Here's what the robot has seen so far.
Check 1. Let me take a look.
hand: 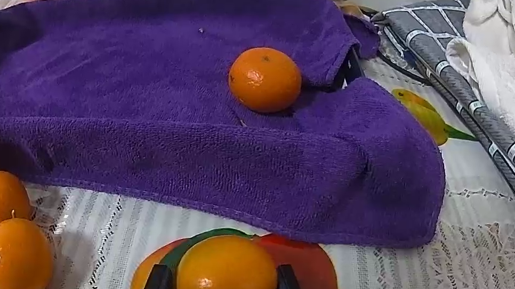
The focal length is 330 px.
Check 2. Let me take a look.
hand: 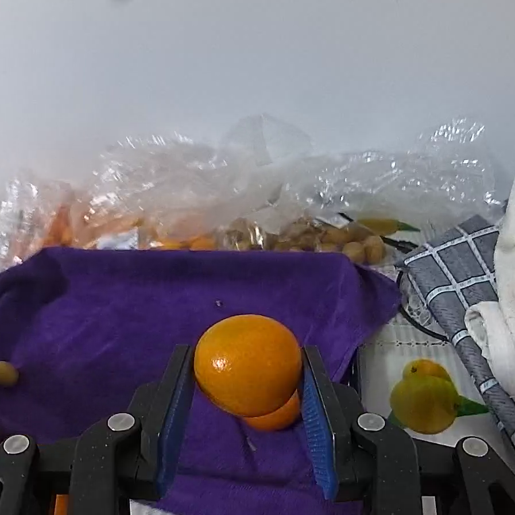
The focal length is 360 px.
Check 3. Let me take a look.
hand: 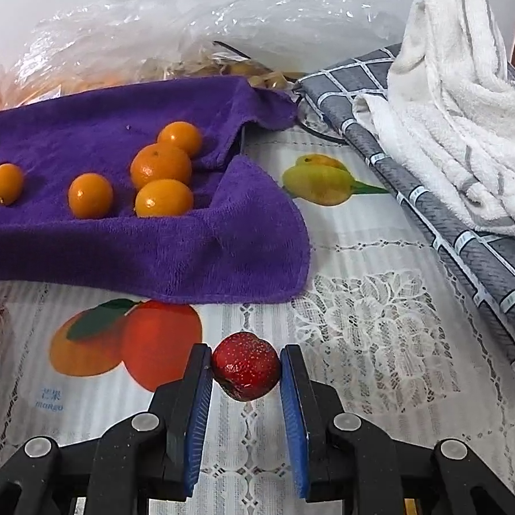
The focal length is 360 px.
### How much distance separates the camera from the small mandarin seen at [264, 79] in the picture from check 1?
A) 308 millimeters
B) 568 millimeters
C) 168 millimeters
C

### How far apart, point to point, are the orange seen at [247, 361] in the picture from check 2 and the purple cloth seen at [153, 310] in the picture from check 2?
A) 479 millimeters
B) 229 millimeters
B

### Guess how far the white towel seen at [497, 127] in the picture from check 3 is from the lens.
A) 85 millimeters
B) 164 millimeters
B

